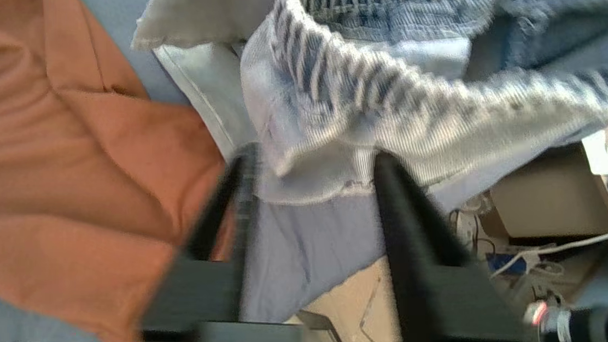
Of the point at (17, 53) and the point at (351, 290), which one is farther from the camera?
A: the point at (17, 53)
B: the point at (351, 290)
B: the point at (351, 290)
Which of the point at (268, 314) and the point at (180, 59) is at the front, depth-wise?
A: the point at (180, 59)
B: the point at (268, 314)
A: the point at (180, 59)
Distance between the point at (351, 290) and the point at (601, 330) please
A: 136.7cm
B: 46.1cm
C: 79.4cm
C: 79.4cm
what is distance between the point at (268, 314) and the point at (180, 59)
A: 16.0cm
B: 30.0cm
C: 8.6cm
B: 30.0cm
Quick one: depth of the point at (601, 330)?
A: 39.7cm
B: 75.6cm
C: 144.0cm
A: 39.7cm
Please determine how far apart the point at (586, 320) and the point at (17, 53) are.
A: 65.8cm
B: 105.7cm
A: 65.8cm
